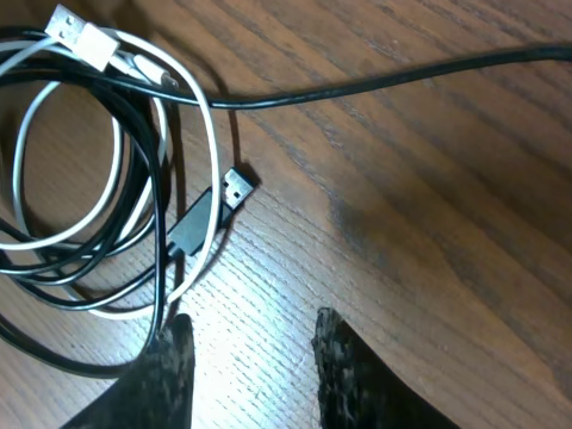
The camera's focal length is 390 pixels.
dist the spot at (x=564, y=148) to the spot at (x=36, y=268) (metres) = 0.204
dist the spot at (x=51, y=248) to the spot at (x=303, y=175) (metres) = 0.122
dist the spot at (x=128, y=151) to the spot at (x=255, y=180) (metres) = 0.061
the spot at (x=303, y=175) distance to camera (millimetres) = 151
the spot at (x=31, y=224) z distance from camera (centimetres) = 18.1
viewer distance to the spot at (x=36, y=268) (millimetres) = 157
